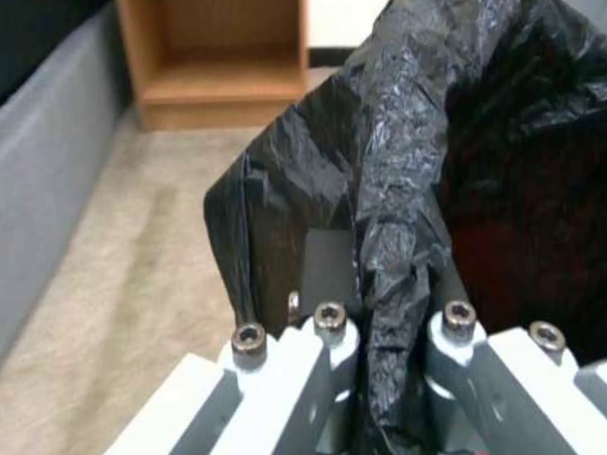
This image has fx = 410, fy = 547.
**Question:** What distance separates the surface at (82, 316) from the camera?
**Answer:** 61.5 cm.

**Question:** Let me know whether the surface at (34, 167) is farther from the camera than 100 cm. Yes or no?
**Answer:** No.

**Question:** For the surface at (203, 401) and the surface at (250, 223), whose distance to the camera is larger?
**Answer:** The surface at (250, 223).

